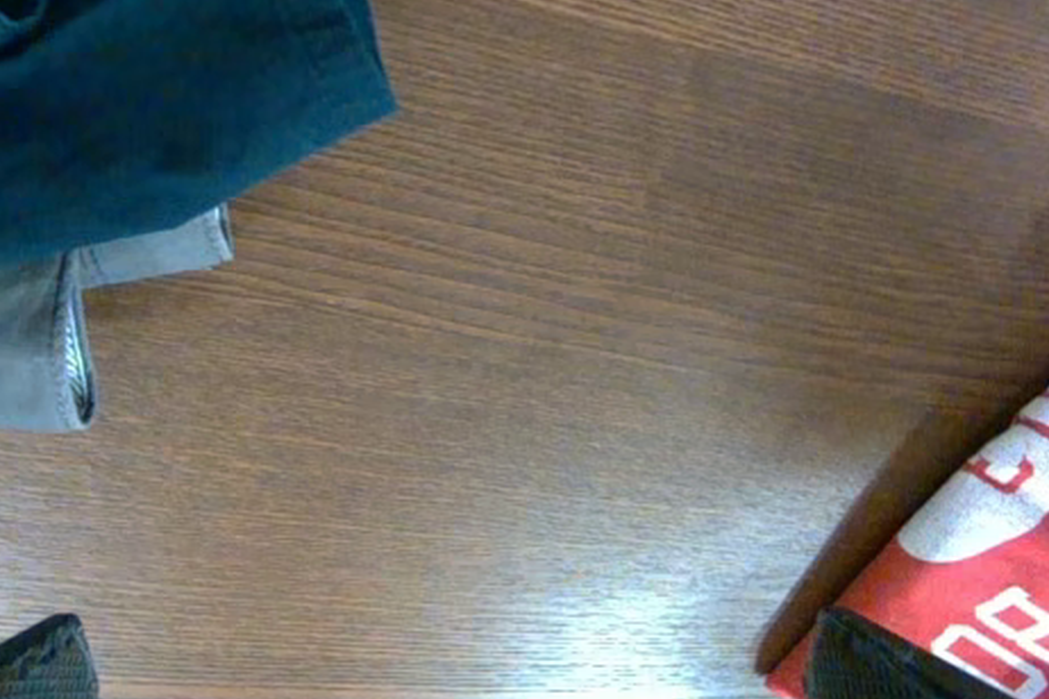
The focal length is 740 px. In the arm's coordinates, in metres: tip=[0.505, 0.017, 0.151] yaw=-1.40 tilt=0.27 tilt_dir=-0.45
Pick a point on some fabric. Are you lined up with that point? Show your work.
Fabric: at (1022, 579)
Where the gripper would land: (378, 377)
Gap right in the picture ≈ 0.236 m
Gap up in the picture ≈ -0.077 m
Picture right, in the arm's axes = (cos(yaw), sin(yaw)) = (cos(-1.40), sin(-1.40)) = (0.170, -0.985)
Picture up, in the arm's axes = (-sin(yaw), cos(yaw)) = (0.985, 0.170)
Move = gap right × picture right + gap up × picture up = 0.236 × (0.170, -0.985) + (-0.077) × (0.985, 0.170) = (-0.036, -0.246) m
Goal = tip + move = (0.505, 0.017) + (-0.036, -0.246) = (0.469, -0.229) m
Distance to move = √((-0.036)² + (-0.246)²) = 0.249 m
Lined up (within 0.02 m)? 0.249 ≥ 0.02, so no
